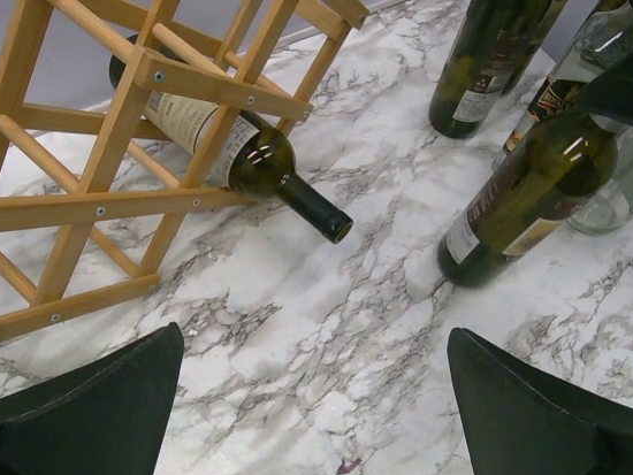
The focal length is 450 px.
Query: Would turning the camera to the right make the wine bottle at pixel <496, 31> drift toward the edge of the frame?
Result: No.
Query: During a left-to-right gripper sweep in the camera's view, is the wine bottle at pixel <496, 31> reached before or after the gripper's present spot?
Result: After.
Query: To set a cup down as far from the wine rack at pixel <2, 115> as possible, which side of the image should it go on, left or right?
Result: Right.
